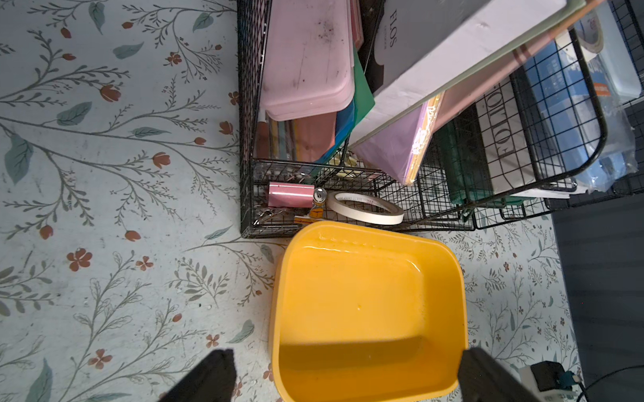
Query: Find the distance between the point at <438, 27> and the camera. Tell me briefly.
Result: Approximately 6.6 inches.
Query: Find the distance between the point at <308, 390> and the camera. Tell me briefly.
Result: Approximately 9.9 inches.
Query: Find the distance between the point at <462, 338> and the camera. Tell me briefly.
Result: Approximately 12.5 inches.
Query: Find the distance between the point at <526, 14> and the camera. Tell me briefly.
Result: Approximately 5.4 inches.
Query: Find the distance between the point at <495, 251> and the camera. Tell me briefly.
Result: Approximately 18.3 inches.
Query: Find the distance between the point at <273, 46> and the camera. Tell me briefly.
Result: Approximately 9.5 inches.
